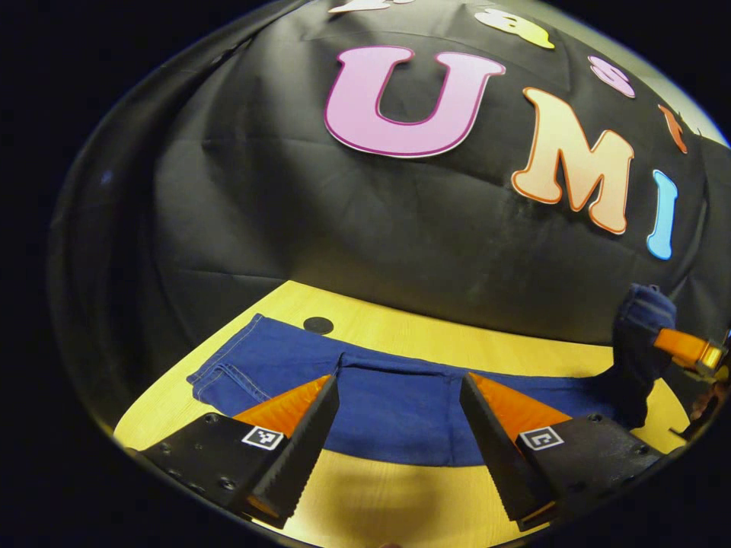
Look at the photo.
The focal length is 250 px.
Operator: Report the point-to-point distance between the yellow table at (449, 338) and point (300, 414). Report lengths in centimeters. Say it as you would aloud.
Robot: thirty-nine centimetres
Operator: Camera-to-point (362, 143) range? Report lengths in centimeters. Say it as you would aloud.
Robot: thirty-seven centimetres
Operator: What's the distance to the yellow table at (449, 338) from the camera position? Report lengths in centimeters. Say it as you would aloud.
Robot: forty-three centimetres
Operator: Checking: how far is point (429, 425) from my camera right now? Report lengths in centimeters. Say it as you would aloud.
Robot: twenty-three centimetres
